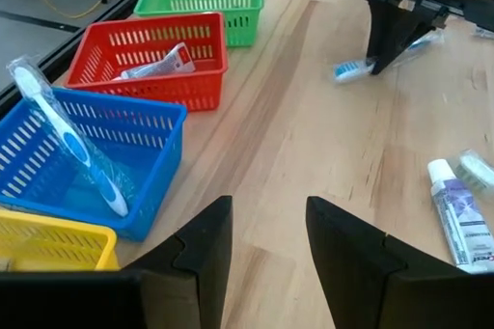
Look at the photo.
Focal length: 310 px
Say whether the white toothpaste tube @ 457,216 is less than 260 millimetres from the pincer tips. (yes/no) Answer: yes
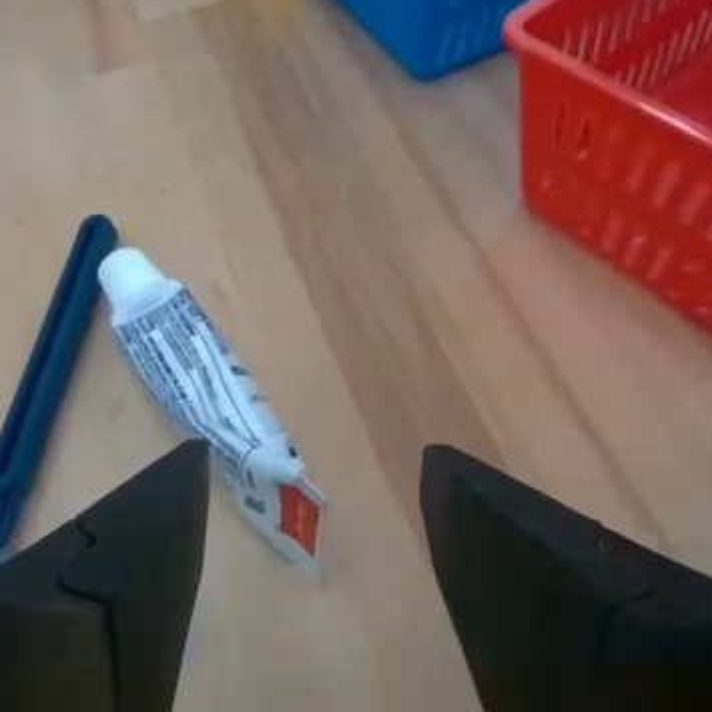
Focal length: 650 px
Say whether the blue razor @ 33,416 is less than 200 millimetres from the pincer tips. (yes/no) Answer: yes
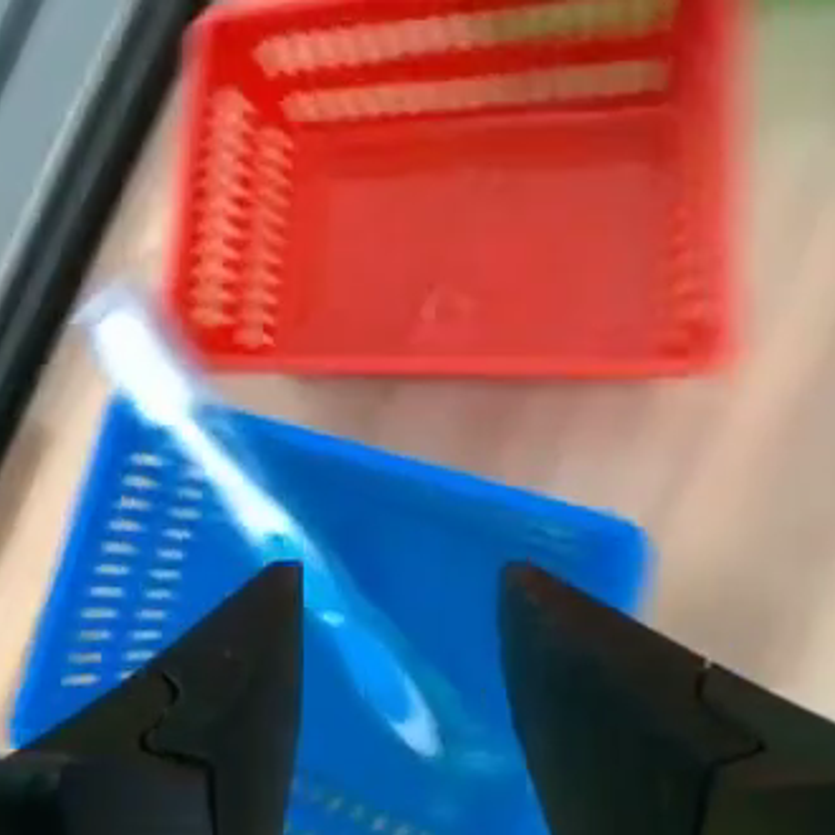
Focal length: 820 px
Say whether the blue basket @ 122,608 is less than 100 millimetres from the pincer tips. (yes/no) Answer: no
